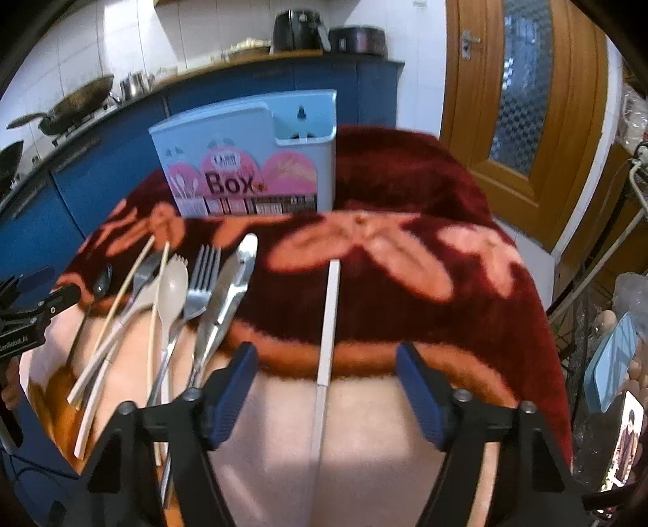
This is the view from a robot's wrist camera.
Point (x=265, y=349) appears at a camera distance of 14.0 cm.
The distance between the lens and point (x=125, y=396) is 11.6 cm.
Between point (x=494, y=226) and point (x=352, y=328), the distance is 19.0 cm.
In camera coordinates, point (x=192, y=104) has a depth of 50.6 cm.
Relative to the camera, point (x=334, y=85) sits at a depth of 81.0 cm.
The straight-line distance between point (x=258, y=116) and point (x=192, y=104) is 61.0 cm.
